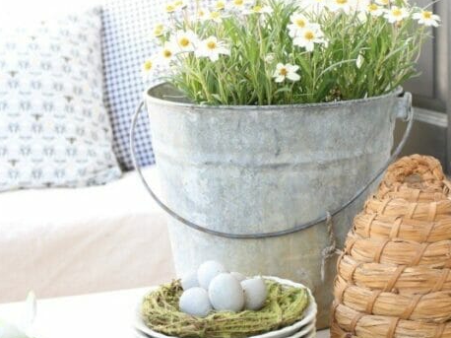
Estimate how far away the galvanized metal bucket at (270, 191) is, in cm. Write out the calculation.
Opposite edges: (128, 131), (411, 131)
True span ≈ 32.3 cm
Span in the image = 411 - 128 = 283 px
Focal length ≈ 860 px
Depth = focal length · true span / span in the image = 860 · 32.3 / 283 = 98.2 cm
